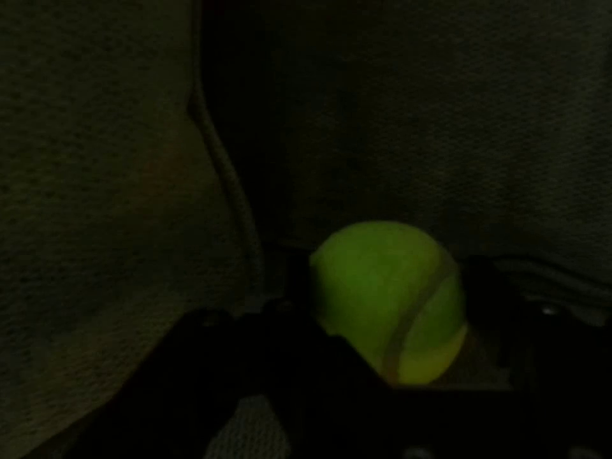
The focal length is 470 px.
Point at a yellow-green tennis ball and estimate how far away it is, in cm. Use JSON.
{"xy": [387, 291], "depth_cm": 14.4}
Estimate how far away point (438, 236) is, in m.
0.25
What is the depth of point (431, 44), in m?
0.21
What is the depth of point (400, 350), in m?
0.15
